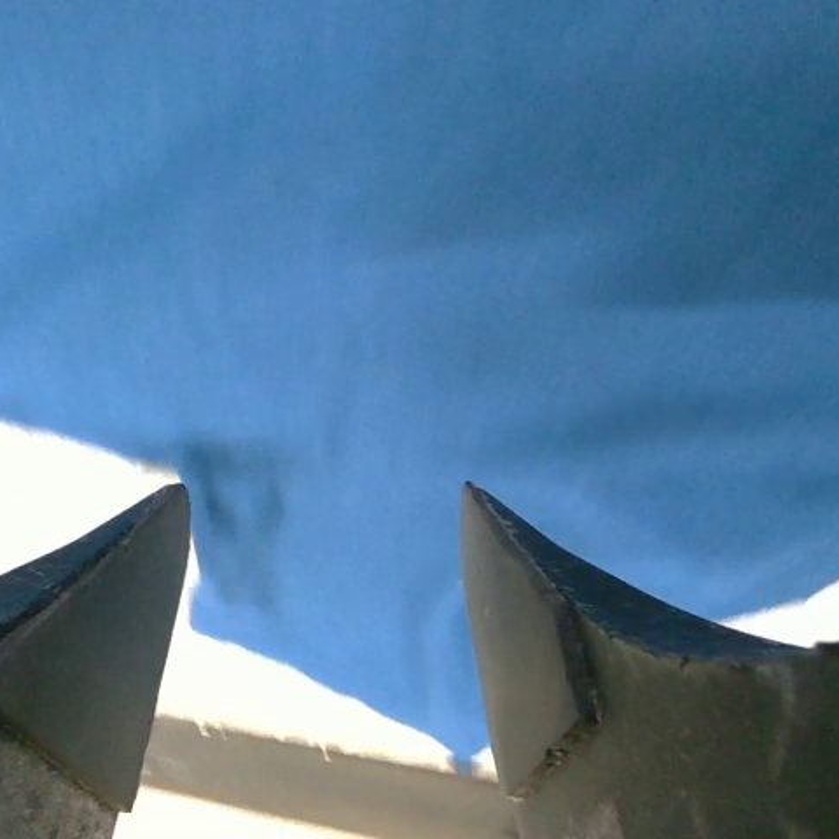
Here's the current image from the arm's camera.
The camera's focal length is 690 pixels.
<question>whats the distance to the navy cloth at x=345, y=261 from the gripper fingers
Options: 0.046m | 0.016m | 0.027m | 0.077m</question>
<answer>0.077m</answer>
